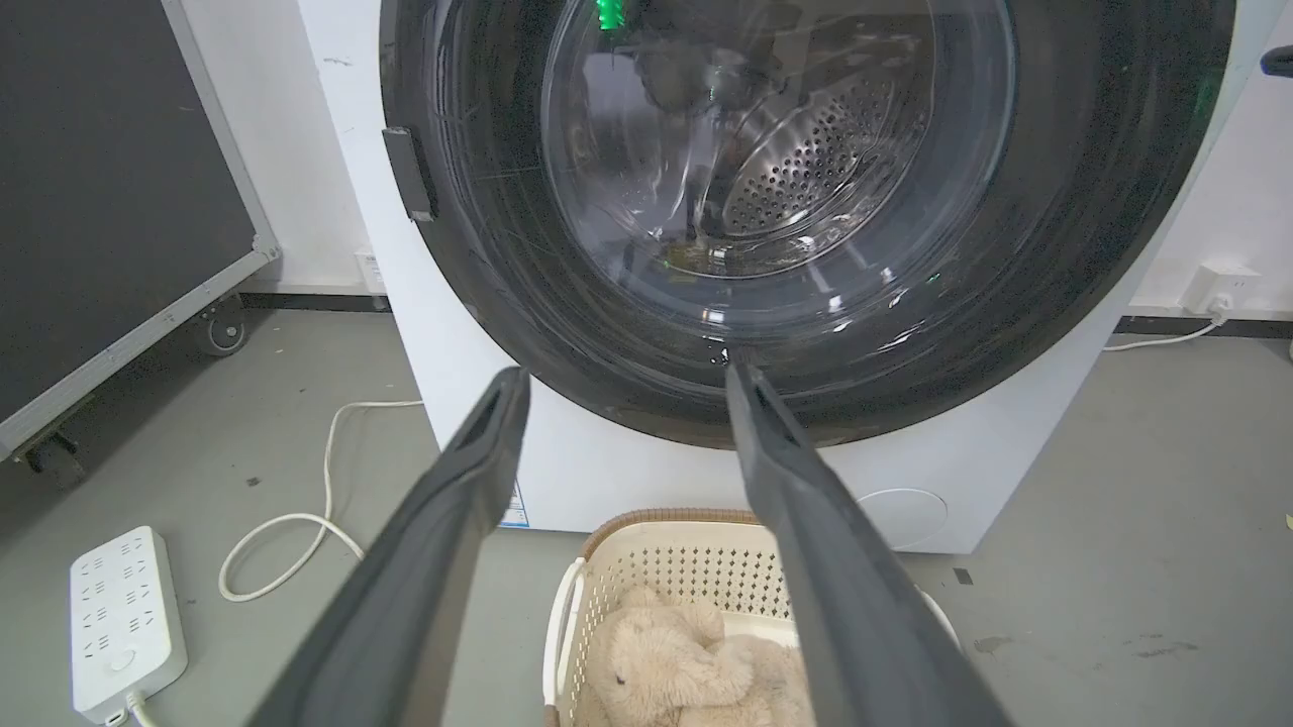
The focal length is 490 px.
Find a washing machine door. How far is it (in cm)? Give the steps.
Position in the image: (1061, 252)
Edge pixels: (419, 224), (1160, 224)
Size in the image = 1160 - 419 = 741 px
True size ≈ 47.9 cm
Depth = focal length · true size / size in the image = 490 · 47.9 / 741 = 31.7 cm
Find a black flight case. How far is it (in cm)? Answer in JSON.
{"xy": [100, 201], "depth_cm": 68.7}
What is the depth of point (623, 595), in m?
0.498
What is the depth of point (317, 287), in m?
1.091
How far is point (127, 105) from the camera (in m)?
0.706
